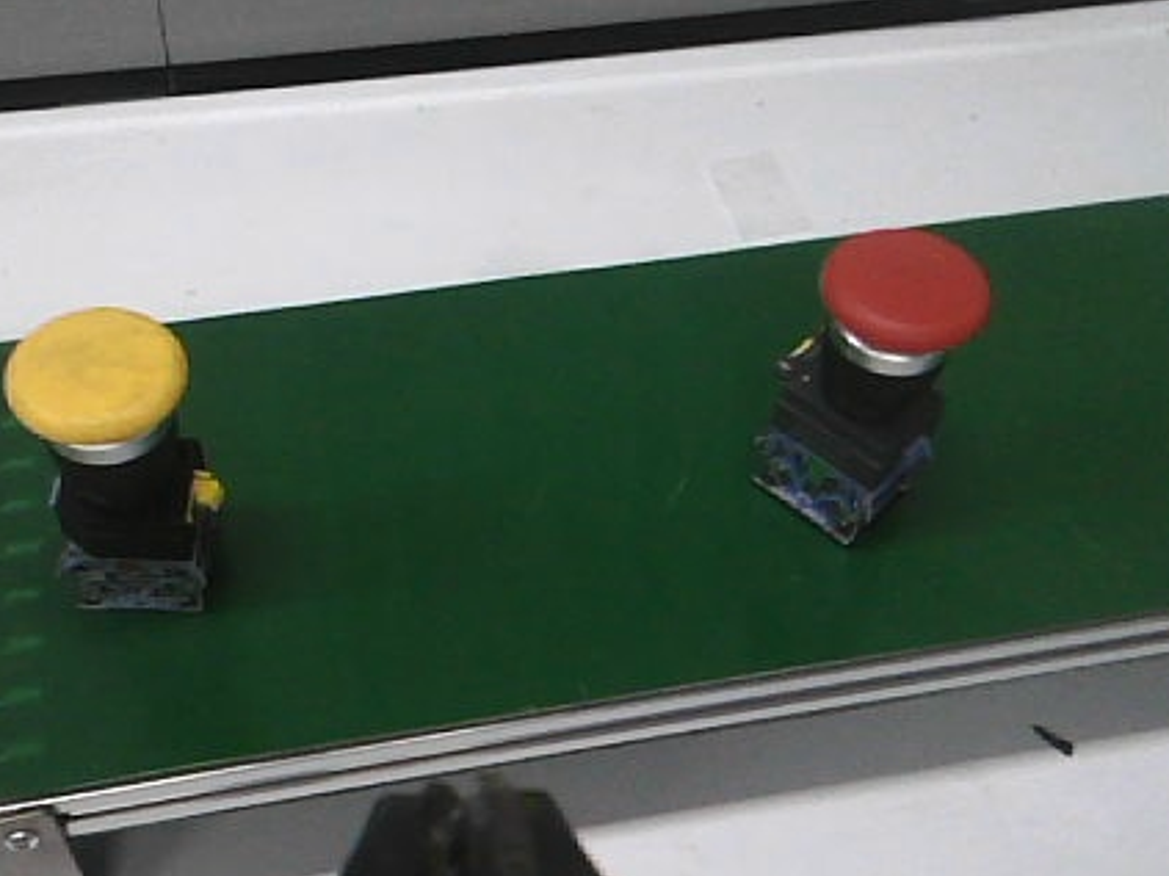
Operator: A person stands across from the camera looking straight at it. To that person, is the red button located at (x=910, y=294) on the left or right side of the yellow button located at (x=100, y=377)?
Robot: left
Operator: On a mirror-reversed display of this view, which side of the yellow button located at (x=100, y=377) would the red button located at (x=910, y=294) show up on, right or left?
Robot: left
